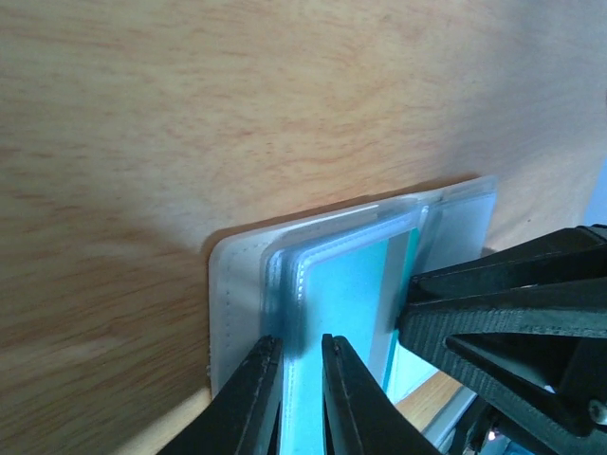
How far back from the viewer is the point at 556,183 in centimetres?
31.8

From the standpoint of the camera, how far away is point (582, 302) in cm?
10.7

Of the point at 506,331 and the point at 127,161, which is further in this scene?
the point at 506,331

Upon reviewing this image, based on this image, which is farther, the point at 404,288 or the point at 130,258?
the point at 404,288

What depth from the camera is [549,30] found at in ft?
0.61

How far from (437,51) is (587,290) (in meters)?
0.09

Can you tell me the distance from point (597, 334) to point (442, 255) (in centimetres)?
6.3

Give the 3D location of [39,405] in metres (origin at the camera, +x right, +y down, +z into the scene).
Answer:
(-0.046, 0.032, 0.064)

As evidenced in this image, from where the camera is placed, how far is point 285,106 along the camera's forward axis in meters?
0.08

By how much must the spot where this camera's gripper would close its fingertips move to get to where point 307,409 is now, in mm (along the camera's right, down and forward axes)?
(2, 23, 19)

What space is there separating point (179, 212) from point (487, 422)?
394 millimetres

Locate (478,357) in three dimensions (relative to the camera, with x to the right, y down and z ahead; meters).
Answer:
(0.062, 0.046, 0.128)

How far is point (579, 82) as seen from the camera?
26.5 cm

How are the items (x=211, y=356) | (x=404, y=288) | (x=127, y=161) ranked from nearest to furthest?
(x=127, y=161), (x=211, y=356), (x=404, y=288)

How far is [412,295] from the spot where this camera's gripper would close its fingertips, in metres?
0.07

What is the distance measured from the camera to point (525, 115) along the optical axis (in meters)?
0.20

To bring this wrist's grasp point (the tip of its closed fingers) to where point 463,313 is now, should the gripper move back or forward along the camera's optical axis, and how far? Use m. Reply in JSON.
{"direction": "forward", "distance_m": 0.025}

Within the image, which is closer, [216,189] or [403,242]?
[216,189]

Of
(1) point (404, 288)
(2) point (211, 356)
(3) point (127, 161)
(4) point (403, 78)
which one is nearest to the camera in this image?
(3) point (127, 161)

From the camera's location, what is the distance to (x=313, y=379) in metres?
0.11

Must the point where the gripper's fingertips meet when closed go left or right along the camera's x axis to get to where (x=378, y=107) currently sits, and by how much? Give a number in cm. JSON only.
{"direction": "right", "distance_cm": 2.2}

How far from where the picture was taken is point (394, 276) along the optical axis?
0.13 meters

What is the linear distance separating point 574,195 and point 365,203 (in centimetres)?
40.3

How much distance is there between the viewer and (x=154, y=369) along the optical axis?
0.260 feet

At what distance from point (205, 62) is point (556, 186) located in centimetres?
35.0

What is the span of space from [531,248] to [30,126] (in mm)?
158

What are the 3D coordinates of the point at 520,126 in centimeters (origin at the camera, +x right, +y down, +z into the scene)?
(12.0, -5.4, 20.1)
